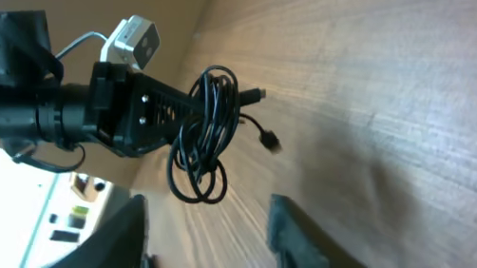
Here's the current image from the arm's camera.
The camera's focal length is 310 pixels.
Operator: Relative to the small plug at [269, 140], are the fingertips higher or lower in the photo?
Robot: lower
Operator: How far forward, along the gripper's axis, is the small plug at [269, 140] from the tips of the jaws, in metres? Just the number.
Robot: 0.24
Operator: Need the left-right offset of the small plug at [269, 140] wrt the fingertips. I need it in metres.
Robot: right 0.07
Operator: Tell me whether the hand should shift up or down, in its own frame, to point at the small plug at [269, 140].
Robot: down
